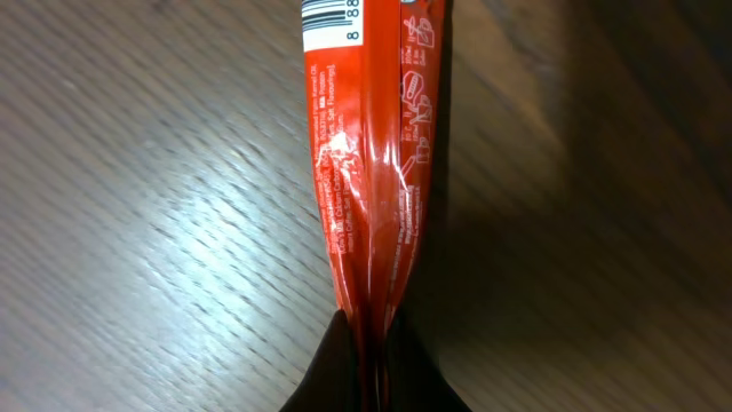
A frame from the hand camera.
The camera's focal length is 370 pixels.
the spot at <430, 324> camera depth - 9.9 cm
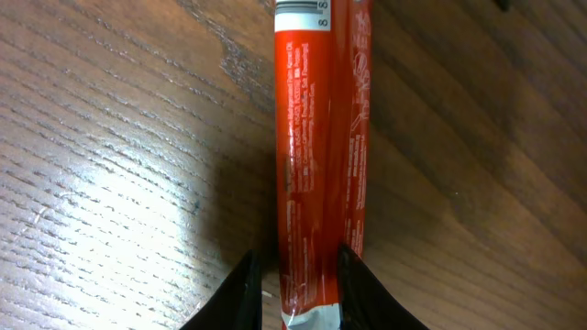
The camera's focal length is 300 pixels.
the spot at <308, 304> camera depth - 9.2 cm
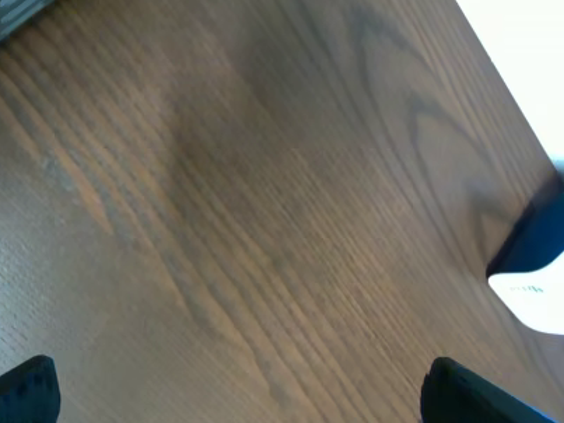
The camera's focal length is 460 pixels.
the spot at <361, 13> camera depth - 37.3 cm
